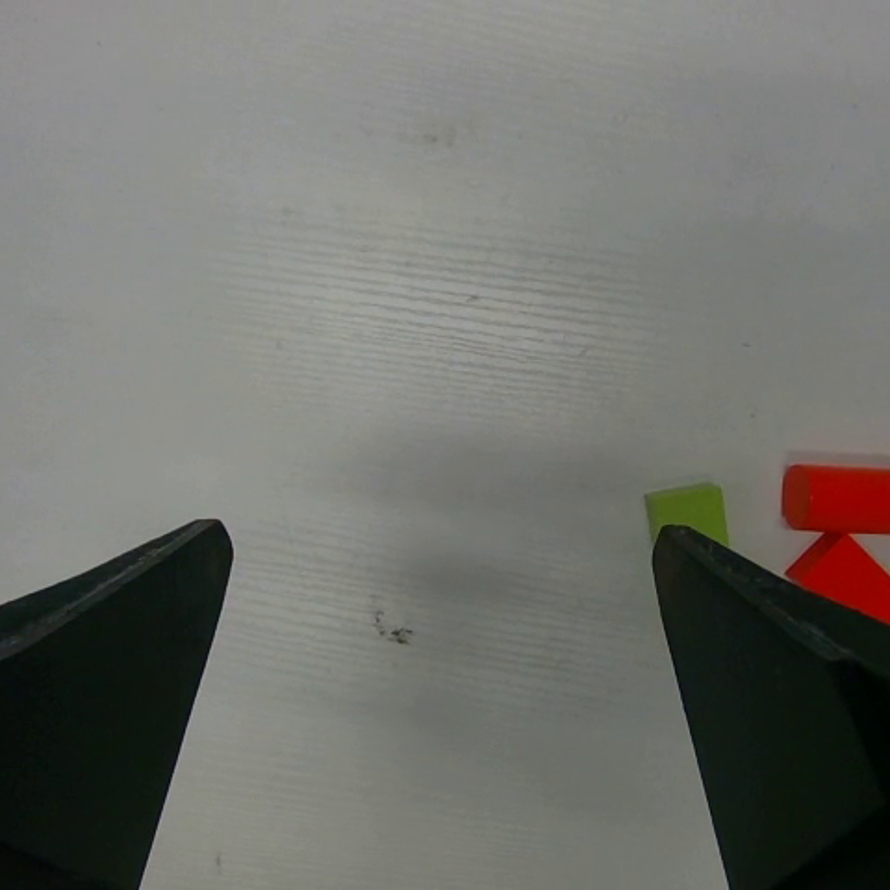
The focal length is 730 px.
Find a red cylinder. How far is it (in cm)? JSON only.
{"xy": [827, 499], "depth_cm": 25.0}
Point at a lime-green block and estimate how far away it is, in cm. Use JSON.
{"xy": [694, 505], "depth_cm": 26.1}
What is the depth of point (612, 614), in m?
0.274
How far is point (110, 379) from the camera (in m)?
0.271
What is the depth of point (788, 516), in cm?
26.6
